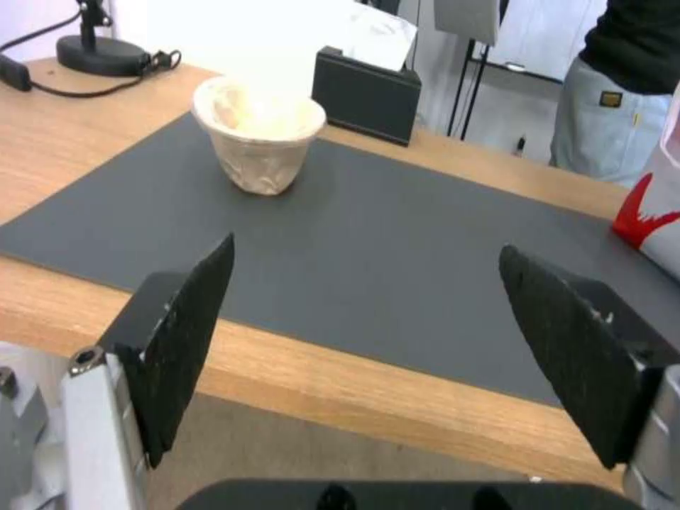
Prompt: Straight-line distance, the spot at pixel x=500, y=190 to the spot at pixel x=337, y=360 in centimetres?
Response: 45.1 centimeters.

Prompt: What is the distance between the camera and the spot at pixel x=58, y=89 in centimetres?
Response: 49.3 centimeters.

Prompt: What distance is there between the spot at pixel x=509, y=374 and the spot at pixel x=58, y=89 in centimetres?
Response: 63.7 centimeters.

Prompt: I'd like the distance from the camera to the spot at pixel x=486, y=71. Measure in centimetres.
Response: 258.0 centimeters.

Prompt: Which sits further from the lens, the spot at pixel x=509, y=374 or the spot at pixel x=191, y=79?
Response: The spot at pixel x=191, y=79.

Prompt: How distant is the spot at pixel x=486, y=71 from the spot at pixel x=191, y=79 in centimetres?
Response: 247.9 centimeters.

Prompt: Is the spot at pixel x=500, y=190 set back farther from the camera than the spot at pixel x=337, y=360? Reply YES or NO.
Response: YES.

